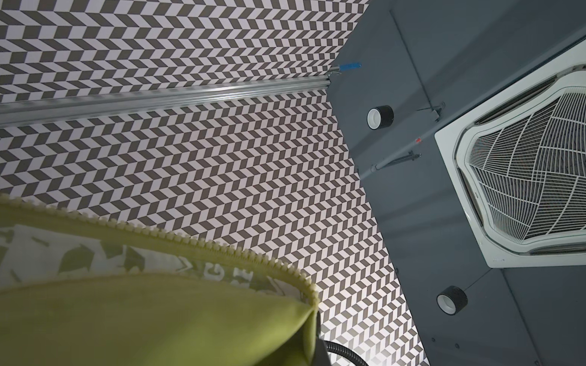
**The surface at 280,113 from the surface at 99,104, distance, in cm? Roughly is fine. Leave out the unit.**
45

**How far is the surface at 258,66 from the surface at 279,179, in cm? Roughly is fine. Leave out the unit.**
29

**What's the depth to the surface at 258,66, in cm? Roughly is fine. Leave out the unit.**
71

**If I drew a straight line from the surface at 61,29 to the surface at 203,69, how long would it be, in cm? Roughly is fine. Leave out the unit.**
26

**how far away is the surface at 289,226 from the camera in this shot
[cm] Roughly is fine. Leave out the unit.**
70

